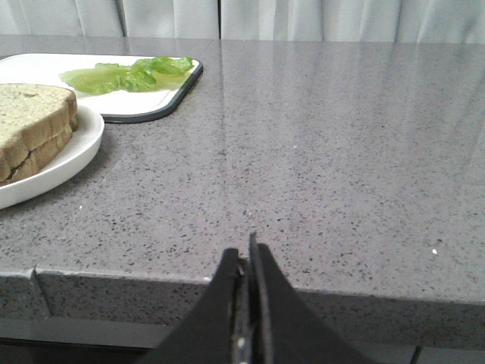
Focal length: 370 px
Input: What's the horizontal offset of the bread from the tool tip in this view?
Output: Left 0.16 metres.
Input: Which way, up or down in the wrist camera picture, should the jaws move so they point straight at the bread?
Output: Up.
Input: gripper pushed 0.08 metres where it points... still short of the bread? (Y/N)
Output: Y.
